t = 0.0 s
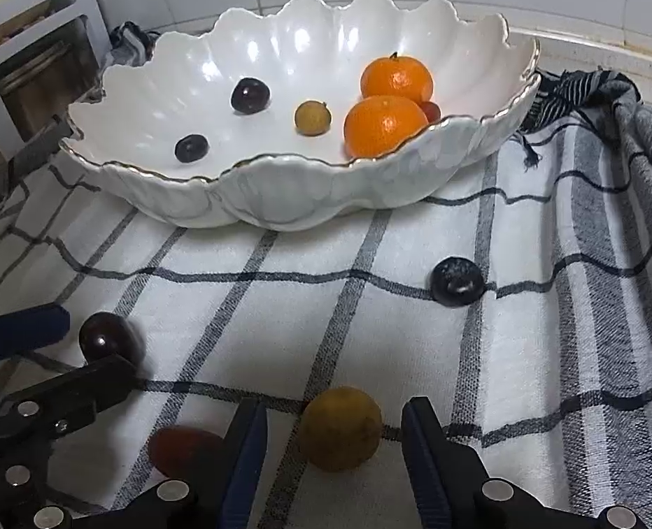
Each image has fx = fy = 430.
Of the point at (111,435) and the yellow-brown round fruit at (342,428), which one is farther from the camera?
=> The point at (111,435)
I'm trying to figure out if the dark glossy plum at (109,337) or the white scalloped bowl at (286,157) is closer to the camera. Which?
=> The white scalloped bowl
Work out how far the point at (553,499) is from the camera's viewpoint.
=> 10.8 centimeters
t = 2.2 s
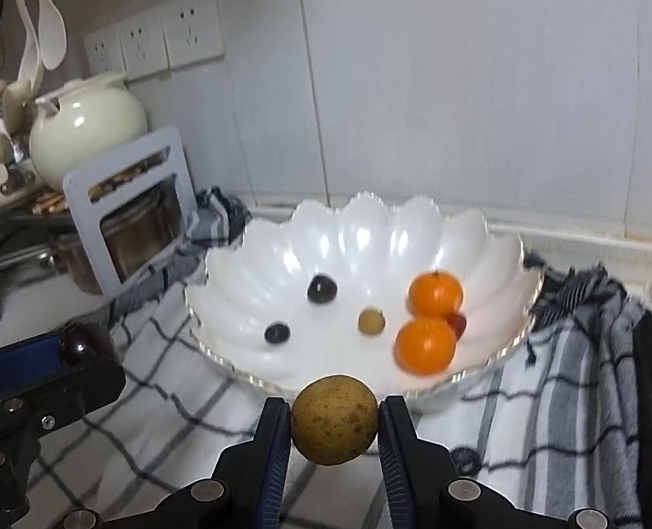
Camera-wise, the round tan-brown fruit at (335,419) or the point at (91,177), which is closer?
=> The round tan-brown fruit at (335,419)
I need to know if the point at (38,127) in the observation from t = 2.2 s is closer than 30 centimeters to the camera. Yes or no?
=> No
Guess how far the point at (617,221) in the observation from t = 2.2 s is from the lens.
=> 37.5 centimeters
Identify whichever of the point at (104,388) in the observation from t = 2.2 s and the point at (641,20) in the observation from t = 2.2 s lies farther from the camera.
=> The point at (641,20) in the observation from t = 2.2 s
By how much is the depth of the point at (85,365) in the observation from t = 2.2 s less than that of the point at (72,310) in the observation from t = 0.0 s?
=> 6.5 centimeters
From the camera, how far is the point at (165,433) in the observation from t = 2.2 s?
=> 29.4 centimeters
